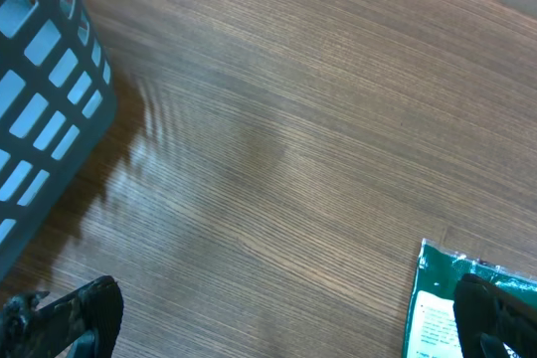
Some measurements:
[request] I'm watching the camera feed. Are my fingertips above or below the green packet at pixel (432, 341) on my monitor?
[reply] above
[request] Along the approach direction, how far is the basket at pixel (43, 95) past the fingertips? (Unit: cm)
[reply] 11.8
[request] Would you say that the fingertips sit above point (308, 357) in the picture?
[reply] yes
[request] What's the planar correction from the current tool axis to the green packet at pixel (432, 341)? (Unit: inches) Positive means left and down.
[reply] [-4.5, 6.2]
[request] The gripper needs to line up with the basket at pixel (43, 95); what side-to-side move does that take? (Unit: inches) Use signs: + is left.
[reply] 5.6
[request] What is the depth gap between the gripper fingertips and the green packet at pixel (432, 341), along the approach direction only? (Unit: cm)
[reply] 10.3
